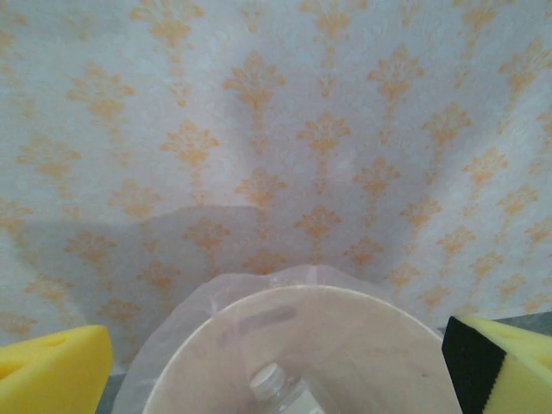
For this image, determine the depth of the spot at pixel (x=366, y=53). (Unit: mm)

322

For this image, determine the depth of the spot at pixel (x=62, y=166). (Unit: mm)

347

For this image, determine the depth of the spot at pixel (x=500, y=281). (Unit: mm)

573

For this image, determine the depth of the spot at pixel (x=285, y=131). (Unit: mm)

359

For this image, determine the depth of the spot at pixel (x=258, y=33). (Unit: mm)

300

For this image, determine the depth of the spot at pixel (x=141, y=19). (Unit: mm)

281

